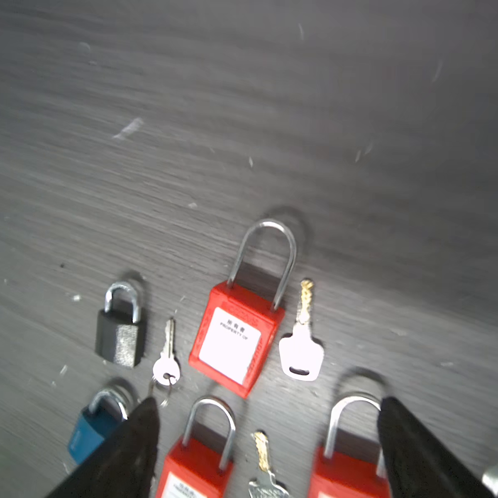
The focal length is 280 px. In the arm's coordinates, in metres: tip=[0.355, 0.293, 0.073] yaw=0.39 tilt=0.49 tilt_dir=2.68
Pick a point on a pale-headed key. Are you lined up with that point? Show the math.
Pale-headed key: at (300, 349)
Spot straight below the gripper: (308, 336)
Error right in the picture ≈ -0.004 m
Error up in the picture ≈ -0.007 m
Picture right, in the arm's axes = (cos(yaw), sin(yaw)) = (cos(0.39), sin(0.39)) = (0.925, 0.380)
Picture up, in the arm's axes = (-sin(yaw), cos(yaw)) = (-0.380, 0.925)
Move = error right × picture right + error up × picture up = -0.004 × (0.925, 0.380) + (-0.007) × (-0.380, 0.925) = (-0.001, -0.008) m
Goal = tip + move = (0.355, 0.293) + (-0.001, -0.008) = (0.354, 0.285) m
Length of the move = √((-0.001)² + (-0.008)²) = 0.008 m
Lined up (within 0.02 m)? 0.008 < 0.02, so yes
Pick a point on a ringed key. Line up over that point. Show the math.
Ringed key: at (167, 364)
Spot straight below the gripper: (308, 336)
Error right in the picture ≈ -0.093 m
Error up in the picture ≈ -0.028 m
Picture right, in the arm's axes = (cos(yaw), sin(yaw)) = (cos(0.39), sin(0.39)) = (0.925, 0.380)
Picture up, in the arm's axes = (-sin(yaw), cos(yaw)) = (-0.380, 0.925)
Move = error right × picture right + error up × picture up = -0.093 × (0.925, 0.380) + (-0.028) × (-0.380, 0.925) = (-0.075, -0.061) m
Goal = tip + move = (0.355, 0.293) + (-0.075, -0.061) = (0.280, 0.232) m
Length of the move = √((-0.075)² + (-0.061)²) = 0.097 m
Lined up before the move (within 0.02 m)? 0.097 ≥ 0.02, so no
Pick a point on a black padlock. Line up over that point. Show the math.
Black padlock: at (120, 333)
Spot straight below the gripper: (308, 336)
Error right in the picture ≈ -0.118 m
Error up in the picture ≈ -0.006 m
Picture right, in the arm's axes = (cos(yaw), sin(yaw)) = (cos(0.39), sin(0.39)) = (0.925, 0.380)
Picture up, in the arm's axes = (-sin(yaw), cos(yaw)) = (-0.380, 0.925)
Move = error right × picture right + error up × picture up = -0.118 × (0.925, 0.380) + (-0.006) × (-0.380, 0.925) = (-0.107, -0.050) m
Goal = tip + move = (0.355, 0.293) + (-0.107, -0.050) = (0.248, 0.243) m
Length of the move = √((-0.107)² + (-0.050)²) = 0.118 m
Lined up before the move (within 0.02 m)? 0.118 ≥ 0.02, so no
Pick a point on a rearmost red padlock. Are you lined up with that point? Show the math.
Rearmost red padlock: at (232, 345)
Spot straight below the gripper: (308, 336)
Error right in the picture ≈ -0.036 m
Error up in the picture ≈ -0.001 m
Picture right, in the arm's axes = (cos(yaw), sin(yaw)) = (cos(0.39), sin(0.39)) = (0.925, 0.380)
Picture up, in the arm's axes = (-sin(yaw), cos(yaw)) = (-0.380, 0.925)
Move = error right × picture right + error up × picture up = -0.036 × (0.925, 0.380) + (-0.001) × (-0.380, 0.925) = (-0.033, -0.015) m
Goal = tip + move = (0.355, 0.293) + (-0.033, -0.015) = (0.322, 0.278) m
Length of the move = √((-0.033)² + (-0.015)²) = 0.036 m
Lined up (within 0.02 m)? 0.036 ≥ 0.02, so no
